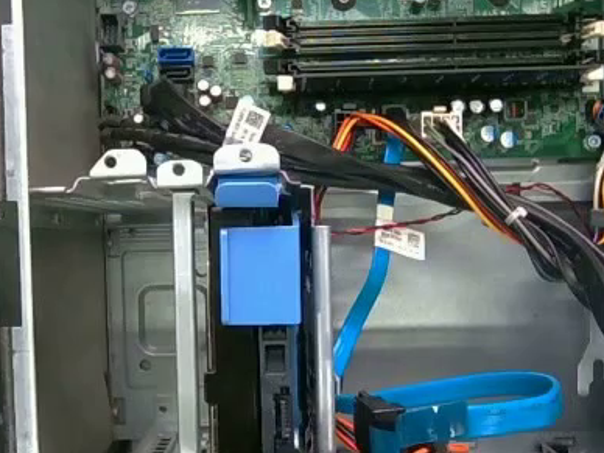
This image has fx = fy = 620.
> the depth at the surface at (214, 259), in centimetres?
16.6 cm
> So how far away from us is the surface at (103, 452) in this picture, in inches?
11.0 in
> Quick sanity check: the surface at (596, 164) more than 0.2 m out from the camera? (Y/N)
Y
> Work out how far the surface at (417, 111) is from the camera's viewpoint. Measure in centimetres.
30.4 cm
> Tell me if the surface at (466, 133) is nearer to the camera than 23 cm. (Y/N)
N
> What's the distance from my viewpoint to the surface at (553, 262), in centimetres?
25.1 cm
